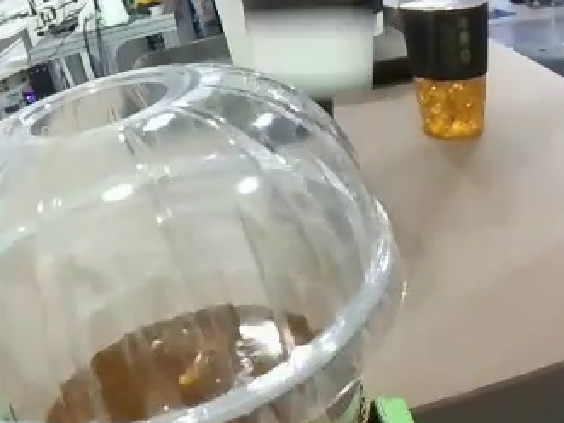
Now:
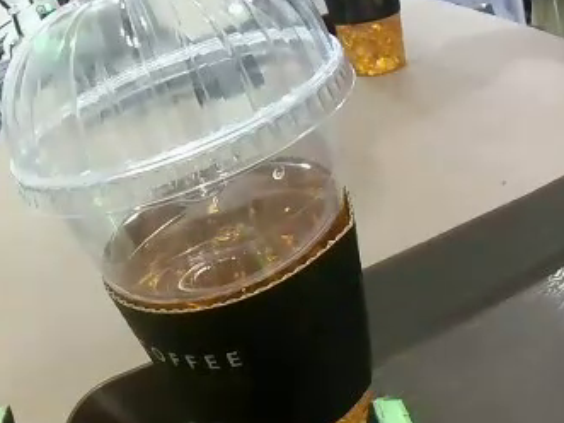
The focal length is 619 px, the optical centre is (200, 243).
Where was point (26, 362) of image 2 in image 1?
hidden
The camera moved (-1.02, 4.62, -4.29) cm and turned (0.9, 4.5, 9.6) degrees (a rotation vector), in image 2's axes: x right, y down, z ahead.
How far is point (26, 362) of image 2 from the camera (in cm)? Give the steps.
Same point in image 1: hidden, so can't triangulate
Depth by eye ≈ 35.1 cm
